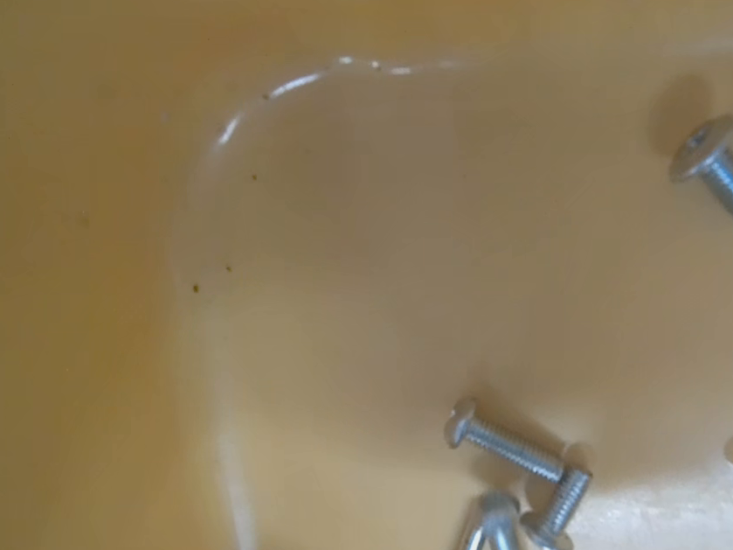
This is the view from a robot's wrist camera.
Prompt: depth check: the point at (x=176, y=275) beyond the point at (x=669, y=114)?
Response: yes

Prompt: What distance is there between the point at (x=176, y=275) and the point at (x=598, y=306)? [millimeters]
Response: approx. 79 millimeters

Prompt: Find the depth of the point at (x=467, y=142). [millimeters]
Response: approx. 99 millimeters

Prompt: Quick one: depth of the point at (x=310, y=220)? [millimeters]
Response: approx. 115 millimeters

